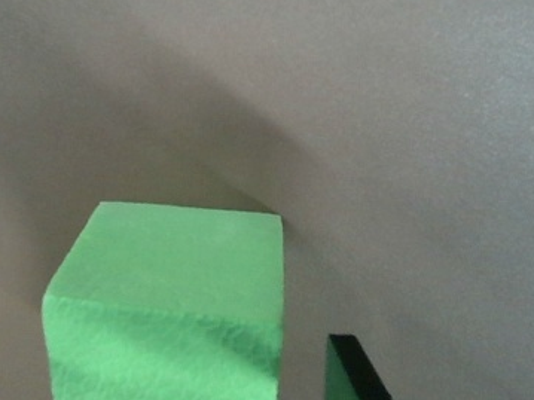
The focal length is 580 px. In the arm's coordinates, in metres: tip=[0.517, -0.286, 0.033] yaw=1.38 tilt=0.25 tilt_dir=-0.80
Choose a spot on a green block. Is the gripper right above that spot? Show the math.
Green block: at (167, 339)
Where the gripper would land: (157, 362)
Gap right in the image ≈ 0.007 m
Gap up in the image ≈ 0.025 m
Image right, in the arm's axes = (cos(yaw), sin(yaw)) = (cos(1.38), sin(1.38)) = (0.190, 0.982)
Image up, in the arm's axes = (-sin(yaw), cos(yaw)) = (-0.982, 0.190)
Move = gap right × image right + gap up × image up = 0.007 × (0.190, 0.982) + 0.025 × (-0.982, 0.190) = (-0.023, 0.012) m
Goal = tip + move = (0.517, -0.286) + (-0.023, 0.012) = (0.494, -0.274) m
Distance to move = √((-0.023)² + 0.012²) = 0.026 m
Lined up (within 0.02 m)? 0.026 ≥ 0.02, so no
